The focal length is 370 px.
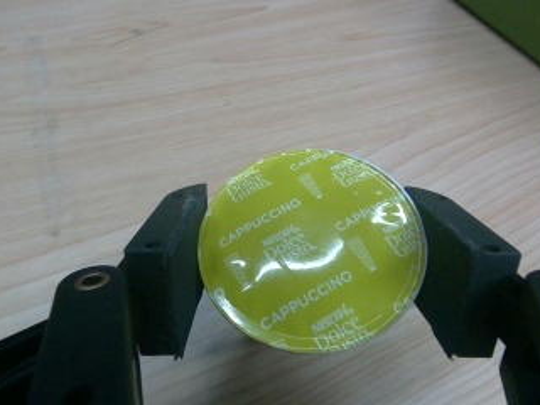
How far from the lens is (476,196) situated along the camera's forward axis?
17.6 centimetres

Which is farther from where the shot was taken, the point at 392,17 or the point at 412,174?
the point at 392,17

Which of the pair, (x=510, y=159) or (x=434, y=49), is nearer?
(x=510, y=159)

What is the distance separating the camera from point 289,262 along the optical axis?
7.4 centimetres

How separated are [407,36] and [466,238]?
228mm

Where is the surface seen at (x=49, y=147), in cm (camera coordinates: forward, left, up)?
(18.0, 10.9, 2.7)

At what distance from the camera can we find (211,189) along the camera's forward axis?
0.169 meters

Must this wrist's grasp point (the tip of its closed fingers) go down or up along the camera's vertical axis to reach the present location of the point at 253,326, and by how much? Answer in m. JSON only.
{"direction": "down", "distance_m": 0.017}

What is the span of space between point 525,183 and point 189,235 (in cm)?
18.0

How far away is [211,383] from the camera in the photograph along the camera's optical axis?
0.408 feet

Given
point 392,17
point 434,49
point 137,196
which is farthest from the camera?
point 392,17

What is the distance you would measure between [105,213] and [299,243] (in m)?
0.114

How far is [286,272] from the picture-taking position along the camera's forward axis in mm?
74

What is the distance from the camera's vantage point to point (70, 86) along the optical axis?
8.11 inches

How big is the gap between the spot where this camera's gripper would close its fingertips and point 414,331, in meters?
0.066

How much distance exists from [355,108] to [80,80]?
0.520 ft

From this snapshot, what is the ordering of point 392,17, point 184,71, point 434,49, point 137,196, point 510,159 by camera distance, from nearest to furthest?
1. point 137,196
2. point 510,159
3. point 184,71
4. point 434,49
5. point 392,17

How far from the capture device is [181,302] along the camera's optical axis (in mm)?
75

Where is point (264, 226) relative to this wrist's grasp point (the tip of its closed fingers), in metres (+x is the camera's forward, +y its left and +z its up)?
(-0.036, 0.011, 0.002)

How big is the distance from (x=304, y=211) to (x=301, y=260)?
0.035 feet

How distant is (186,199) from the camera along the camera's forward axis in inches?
3.54

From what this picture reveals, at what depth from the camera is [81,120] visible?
0.191 meters

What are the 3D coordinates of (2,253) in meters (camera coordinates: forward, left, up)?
(0.147, 0.108, -0.021)

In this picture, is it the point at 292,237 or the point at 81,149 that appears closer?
the point at 292,237

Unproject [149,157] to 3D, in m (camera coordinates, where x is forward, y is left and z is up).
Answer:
(0.178, 0.059, 0.022)

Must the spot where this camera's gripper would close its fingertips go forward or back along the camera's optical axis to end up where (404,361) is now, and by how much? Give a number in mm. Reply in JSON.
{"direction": "forward", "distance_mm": 19}

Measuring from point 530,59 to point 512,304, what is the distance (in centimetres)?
25.0
